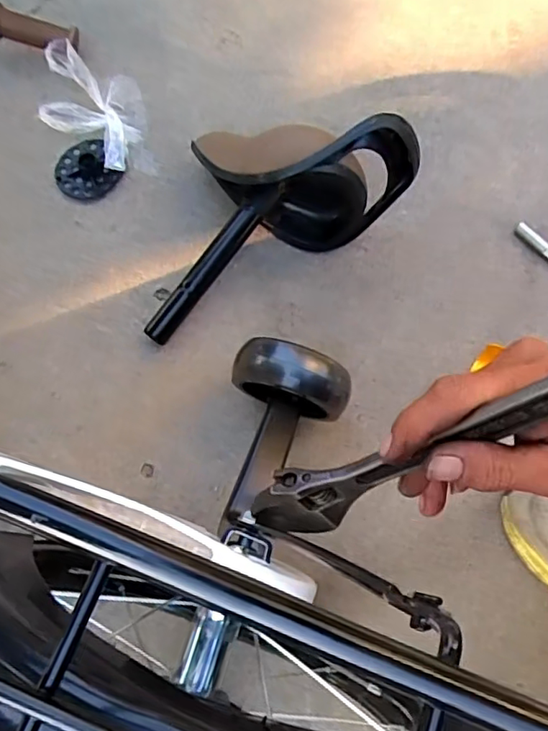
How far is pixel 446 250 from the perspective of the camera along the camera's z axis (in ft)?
1.932

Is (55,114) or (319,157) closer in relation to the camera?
(319,157)

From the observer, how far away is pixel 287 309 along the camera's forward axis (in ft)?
1.863

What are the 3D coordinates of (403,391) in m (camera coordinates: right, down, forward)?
(0.123, 0.025, 0.542)

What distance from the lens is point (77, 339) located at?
566 millimetres

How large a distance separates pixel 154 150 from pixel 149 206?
0.062 meters

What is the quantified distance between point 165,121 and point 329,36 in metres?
0.208

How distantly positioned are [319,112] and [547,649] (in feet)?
1.858

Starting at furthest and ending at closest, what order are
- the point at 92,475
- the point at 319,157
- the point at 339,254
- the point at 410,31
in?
the point at 410,31, the point at 339,254, the point at 92,475, the point at 319,157

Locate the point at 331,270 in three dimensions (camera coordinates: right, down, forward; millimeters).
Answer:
(58, -96, 580)

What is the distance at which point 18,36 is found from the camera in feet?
1.996

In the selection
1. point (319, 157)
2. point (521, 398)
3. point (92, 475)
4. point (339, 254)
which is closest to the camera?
point (521, 398)

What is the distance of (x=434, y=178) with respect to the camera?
1.957ft

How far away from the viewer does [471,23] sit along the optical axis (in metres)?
0.644

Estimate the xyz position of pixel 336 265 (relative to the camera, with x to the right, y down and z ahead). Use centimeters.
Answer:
(6.3, -10.1, 58.1)

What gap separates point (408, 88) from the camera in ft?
2.063

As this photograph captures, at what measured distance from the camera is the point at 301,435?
53.6 centimetres

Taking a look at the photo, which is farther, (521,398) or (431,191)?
(431,191)

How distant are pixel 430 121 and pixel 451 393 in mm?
471

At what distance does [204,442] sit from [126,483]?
8.1 centimetres

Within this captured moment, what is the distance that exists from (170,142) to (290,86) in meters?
0.147

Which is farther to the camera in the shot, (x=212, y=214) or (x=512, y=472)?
(x=212, y=214)

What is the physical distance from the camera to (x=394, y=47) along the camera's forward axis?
63.9 centimetres
